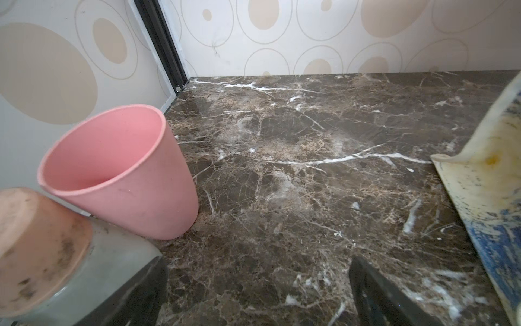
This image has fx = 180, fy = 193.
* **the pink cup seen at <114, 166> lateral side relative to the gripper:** Left
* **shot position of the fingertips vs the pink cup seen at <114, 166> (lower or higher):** Lower
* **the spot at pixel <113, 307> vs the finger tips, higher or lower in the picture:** Lower
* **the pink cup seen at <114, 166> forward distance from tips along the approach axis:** 8 cm
